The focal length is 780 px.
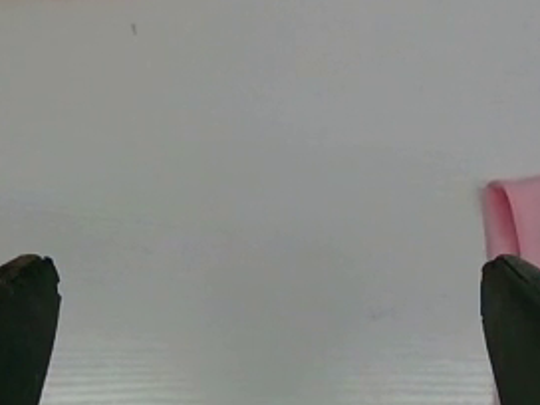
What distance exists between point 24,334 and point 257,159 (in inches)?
10.92

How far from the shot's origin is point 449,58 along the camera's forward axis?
0.445 m

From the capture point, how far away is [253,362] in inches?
14.54

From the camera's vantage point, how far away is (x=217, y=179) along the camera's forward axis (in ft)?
1.308

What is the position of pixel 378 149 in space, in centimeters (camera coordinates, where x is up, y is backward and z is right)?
(2.8, -41.7, 5.9)

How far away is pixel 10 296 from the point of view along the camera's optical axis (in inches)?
5.05

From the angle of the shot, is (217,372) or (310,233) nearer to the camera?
(217,372)

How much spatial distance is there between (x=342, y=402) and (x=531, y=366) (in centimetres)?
25.8

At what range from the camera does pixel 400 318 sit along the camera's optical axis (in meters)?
0.386

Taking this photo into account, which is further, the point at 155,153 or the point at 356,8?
the point at 356,8

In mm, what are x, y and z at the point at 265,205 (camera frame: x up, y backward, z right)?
(-1, -398, -2)

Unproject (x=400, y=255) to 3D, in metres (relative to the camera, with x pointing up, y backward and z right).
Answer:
(-0.027, -0.398, 0.067)

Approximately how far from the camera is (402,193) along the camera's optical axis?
1.346 ft

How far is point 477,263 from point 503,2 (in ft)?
0.553

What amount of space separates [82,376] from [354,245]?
0.478ft

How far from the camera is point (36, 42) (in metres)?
0.412

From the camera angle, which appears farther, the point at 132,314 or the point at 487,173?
the point at 487,173

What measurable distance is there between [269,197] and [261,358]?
0.082 meters

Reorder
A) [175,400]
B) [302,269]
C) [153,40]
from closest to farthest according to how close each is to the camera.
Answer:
[175,400]
[302,269]
[153,40]

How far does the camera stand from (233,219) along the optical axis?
0.393 metres

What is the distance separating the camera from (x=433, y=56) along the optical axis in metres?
0.444

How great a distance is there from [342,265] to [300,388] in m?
0.065

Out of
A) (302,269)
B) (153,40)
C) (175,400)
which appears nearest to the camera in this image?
(175,400)
